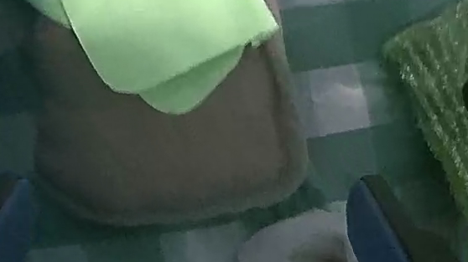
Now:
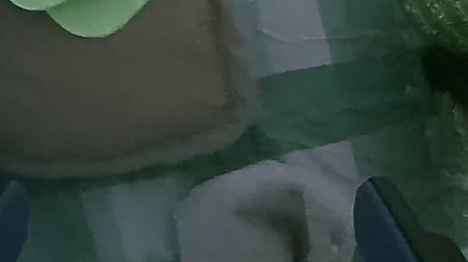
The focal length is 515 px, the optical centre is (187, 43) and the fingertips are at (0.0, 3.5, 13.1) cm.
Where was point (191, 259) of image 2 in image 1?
out of view
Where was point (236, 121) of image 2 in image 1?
[292, 179]
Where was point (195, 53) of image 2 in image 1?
[256, 122]
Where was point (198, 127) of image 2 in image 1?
[259, 184]
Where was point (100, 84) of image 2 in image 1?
[177, 149]
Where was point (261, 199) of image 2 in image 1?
[311, 243]
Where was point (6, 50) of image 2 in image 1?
[97, 121]
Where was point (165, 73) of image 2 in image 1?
[234, 141]
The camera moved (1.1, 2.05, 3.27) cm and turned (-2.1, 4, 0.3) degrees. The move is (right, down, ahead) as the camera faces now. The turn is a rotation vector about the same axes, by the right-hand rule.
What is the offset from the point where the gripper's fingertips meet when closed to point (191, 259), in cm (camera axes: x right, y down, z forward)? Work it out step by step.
In image 1: out of view, so can't triangulate
Estimated depth ≈ 14.4 cm
Right of the camera ≈ 0.1 cm
Down from the camera ≈ 6.5 cm
Offset = (right, down, depth) - fingertips = (0.1, 6.5, 14.4) - (0.0, 3.5, 13.1) = (0.1, 3.0, 1.3) cm
Would the fingertips close on that exact spot? no
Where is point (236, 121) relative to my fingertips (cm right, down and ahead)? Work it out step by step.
In image 1: (292, 179)
Lens distortion: too large to triangulate
Estimated depth ≈ 16.4 cm
Right of the camera = (x - centre x) · depth / focal length = (236 - 187) · 16.4 / 515 = 1.6 cm
Down from the camera = (y - centre y) · depth / focal length = (121 - 43) · 16.4 / 515 = 2.5 cm
Offset = (right, down, depth) - fingertips = (1.6, 2.5, 16.4) - (0.0, 3.5, 13.1) = (1.6, -1.0, 3.3) cm
Would the fingertips close on that exact spot? no
